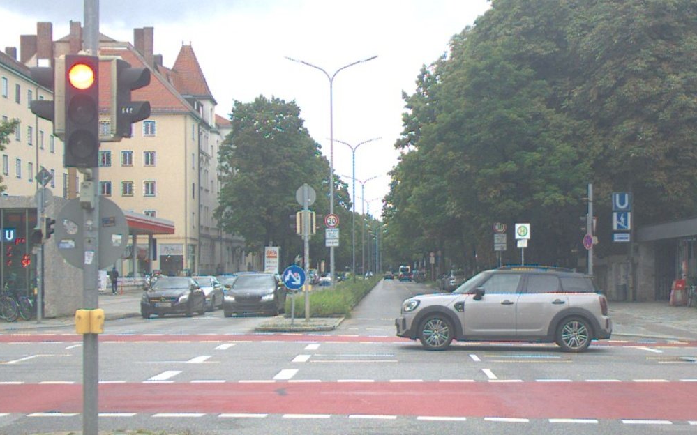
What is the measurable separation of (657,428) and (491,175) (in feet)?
116

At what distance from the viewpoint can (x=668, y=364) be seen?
1838 centimetres

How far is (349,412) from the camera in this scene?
12.2m

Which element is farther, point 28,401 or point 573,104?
point 573,104

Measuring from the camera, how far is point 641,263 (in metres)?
46.6

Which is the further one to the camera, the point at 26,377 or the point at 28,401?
the point at 26,377

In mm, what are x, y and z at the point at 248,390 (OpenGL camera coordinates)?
(-1289, -2140, -14637)

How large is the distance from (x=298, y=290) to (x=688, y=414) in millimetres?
17903

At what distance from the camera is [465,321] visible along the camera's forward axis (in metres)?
21.6

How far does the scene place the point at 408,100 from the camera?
7355 cm

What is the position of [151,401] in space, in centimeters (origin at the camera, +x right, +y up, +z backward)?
(-234, -209, -1355)

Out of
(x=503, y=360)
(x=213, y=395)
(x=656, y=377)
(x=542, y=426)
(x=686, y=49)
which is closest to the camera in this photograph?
(x=542, y=426)

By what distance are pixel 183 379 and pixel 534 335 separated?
7.84 m

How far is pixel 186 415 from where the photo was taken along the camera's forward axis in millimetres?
12106

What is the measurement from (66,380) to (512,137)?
3373 centimetres

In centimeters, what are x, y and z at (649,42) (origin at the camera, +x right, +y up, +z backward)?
(1234, 687, -4587)

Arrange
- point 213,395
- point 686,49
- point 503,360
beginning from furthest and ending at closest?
point 686,49 > point 503,360 > point 213,395

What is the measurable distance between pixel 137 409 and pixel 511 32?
135 ft

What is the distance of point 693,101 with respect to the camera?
4407 cm

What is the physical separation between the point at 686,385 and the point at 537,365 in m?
3.73

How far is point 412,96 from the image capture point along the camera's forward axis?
74.3 metres

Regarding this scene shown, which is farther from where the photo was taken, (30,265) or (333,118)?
(333,118)

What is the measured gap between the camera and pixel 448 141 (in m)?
47.5
